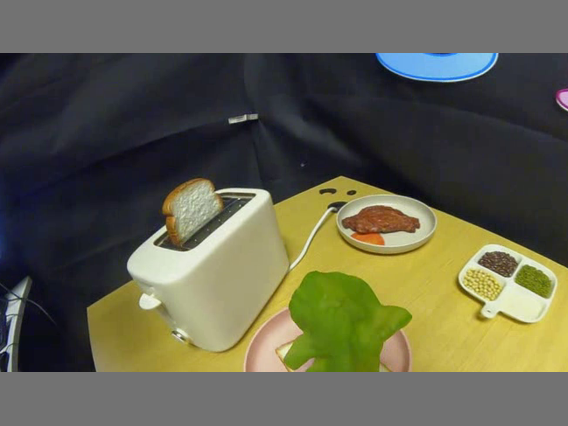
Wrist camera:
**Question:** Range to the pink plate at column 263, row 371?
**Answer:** 0.295 meters

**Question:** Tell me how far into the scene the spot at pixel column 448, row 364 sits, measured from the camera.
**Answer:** 0.258 meters

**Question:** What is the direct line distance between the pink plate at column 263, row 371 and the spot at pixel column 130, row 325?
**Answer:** 0.306 meters

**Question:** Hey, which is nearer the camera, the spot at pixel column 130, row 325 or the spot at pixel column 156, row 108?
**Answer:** the spot at pixel column 130, row 325

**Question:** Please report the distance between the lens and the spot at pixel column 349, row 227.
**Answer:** 0.570 meters

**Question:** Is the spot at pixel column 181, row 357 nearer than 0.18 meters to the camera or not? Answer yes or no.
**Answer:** no

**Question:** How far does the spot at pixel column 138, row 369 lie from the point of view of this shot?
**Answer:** 0.350 meters

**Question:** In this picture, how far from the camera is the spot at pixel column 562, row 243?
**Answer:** 0.364 meters

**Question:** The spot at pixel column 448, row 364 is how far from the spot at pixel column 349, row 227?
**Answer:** 0.363 meters

